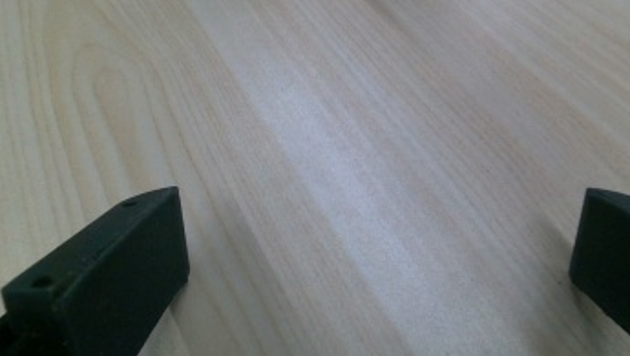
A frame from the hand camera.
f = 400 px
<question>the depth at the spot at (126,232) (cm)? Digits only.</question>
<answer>6.5</answer>
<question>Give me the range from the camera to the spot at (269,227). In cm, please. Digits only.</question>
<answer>10.4</answer>
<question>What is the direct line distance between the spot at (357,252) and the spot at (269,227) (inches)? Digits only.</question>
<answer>0.9</answer>
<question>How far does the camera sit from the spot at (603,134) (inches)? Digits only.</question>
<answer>4.3</answer>
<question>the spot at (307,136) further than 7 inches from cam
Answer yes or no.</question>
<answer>no</answer>
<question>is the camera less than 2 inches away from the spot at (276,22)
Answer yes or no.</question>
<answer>no</answer>
